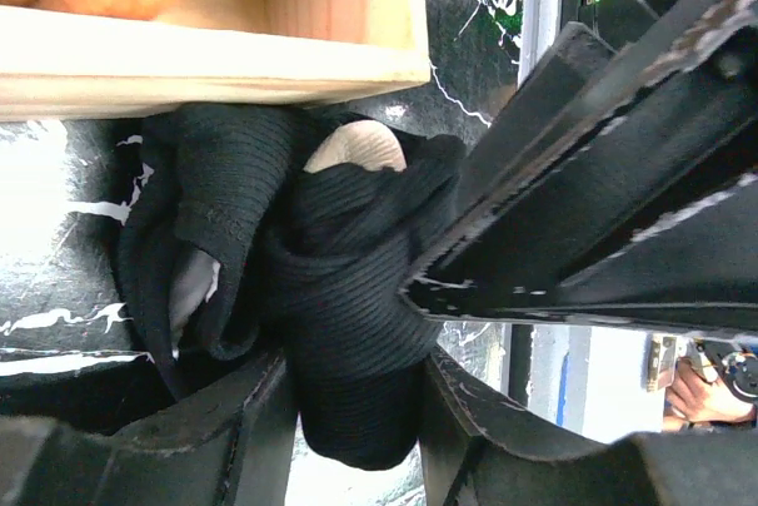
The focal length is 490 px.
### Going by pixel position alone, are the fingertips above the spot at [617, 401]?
yes

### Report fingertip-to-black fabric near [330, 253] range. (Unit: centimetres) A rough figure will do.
5 cm

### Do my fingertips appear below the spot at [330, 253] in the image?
yes

